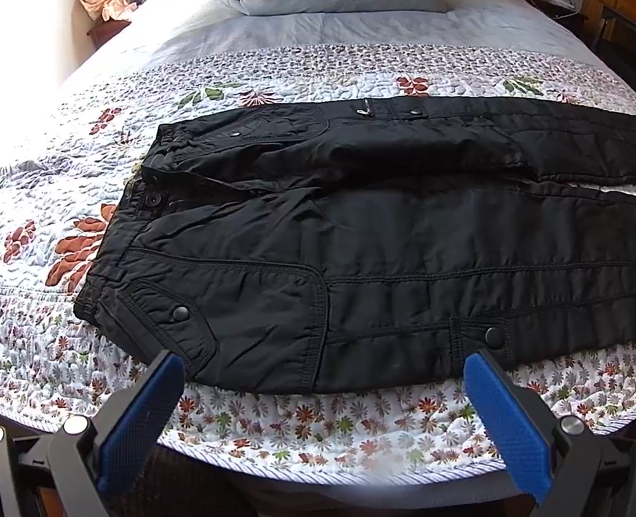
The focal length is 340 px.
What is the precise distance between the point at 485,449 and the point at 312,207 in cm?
28.3

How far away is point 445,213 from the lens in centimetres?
34.2

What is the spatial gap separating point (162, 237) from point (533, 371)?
1.286 feet

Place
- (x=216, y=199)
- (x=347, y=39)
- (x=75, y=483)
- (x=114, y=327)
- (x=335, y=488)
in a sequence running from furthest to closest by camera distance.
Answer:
1. (x=347, y=39)
2. (x=216, y=199)
3. (x=114, y=327)
4. (x=335, y=488)
5. (x=75, y=483)

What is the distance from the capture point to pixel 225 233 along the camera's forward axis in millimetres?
339

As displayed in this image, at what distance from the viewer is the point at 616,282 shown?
0.270 m

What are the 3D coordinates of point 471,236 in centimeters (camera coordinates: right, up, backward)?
(15.4, 2.2, -31.9)

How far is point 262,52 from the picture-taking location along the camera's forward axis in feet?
2.264

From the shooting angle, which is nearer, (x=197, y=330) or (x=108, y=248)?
(x=197, y=330)

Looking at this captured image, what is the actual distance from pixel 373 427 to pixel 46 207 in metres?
0.550

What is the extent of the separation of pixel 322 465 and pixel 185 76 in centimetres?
76.5

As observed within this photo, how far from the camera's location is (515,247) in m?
0.309

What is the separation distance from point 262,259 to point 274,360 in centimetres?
10.1

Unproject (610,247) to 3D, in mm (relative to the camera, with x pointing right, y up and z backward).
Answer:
(345, 14, -294)

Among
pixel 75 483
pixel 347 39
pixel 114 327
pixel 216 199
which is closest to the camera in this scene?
pixel 75 483

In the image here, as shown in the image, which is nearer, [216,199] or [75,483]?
[75,483]

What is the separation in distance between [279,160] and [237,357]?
0.775ft

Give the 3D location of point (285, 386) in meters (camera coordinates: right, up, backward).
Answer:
(-0.025, -0.099, -0.251)

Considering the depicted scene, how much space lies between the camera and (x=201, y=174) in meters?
0.394

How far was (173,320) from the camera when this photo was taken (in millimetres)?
286

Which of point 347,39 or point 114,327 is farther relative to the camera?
point 347,39

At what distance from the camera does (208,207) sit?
1.206ft

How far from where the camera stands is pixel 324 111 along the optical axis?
0.491m
